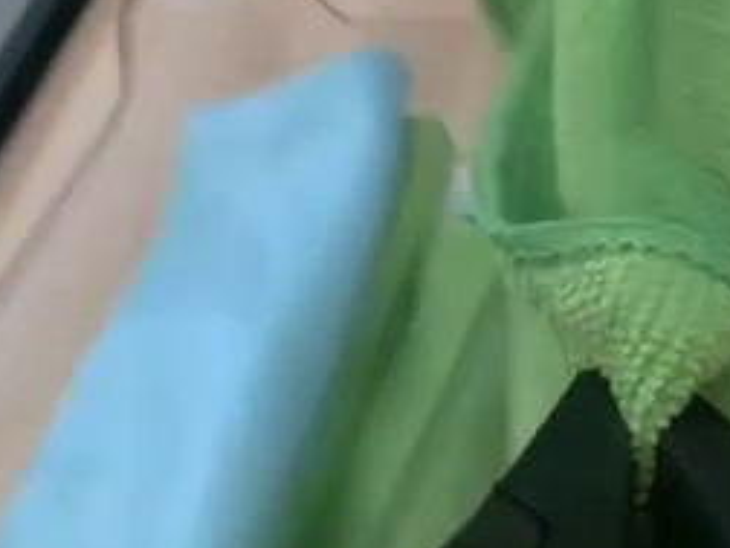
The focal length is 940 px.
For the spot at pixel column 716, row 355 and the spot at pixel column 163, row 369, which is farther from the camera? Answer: The spot at pixel column 163, row 369, it's more distant.
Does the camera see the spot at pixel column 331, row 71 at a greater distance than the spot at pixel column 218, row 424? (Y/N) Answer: Y
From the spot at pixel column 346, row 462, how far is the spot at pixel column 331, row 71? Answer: About 4.7 inches, straight-line.
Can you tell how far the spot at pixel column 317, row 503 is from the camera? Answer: The spot at pixel column 317, row 503 sits about 9.7 inches away.
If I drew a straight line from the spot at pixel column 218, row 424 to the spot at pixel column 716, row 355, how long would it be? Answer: Looks like 6.8 inches.
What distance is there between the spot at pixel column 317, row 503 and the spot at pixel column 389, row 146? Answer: ~4.0 inches
